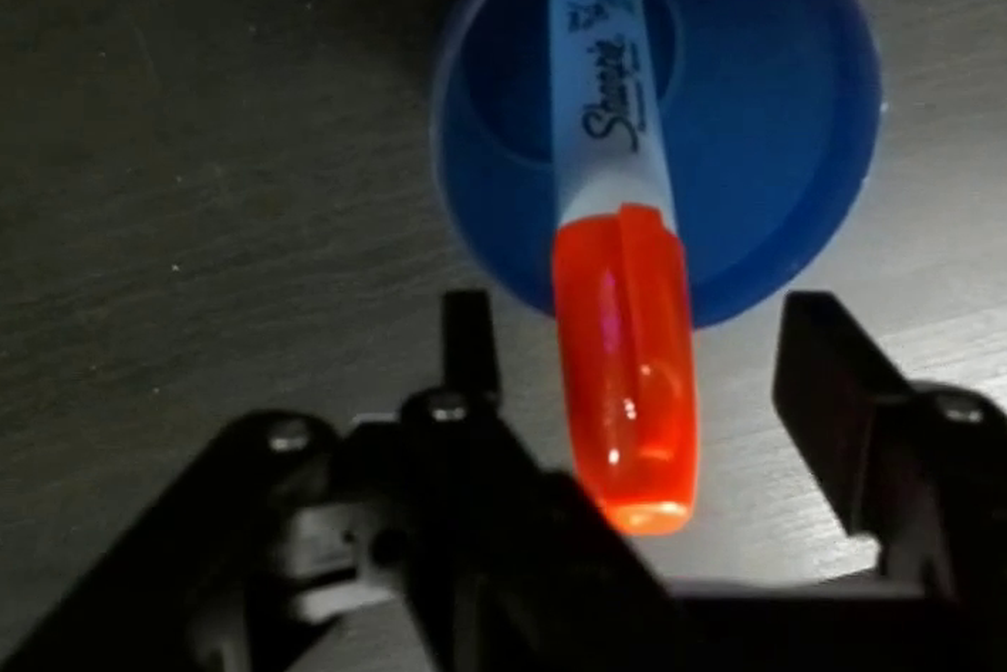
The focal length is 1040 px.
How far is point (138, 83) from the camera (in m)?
0.241
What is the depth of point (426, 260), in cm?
26.1
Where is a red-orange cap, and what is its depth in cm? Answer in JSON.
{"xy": [621, 264], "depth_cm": 16.3}
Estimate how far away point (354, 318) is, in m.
0.264
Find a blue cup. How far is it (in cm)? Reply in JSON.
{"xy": [760, 34], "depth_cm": 20.4}
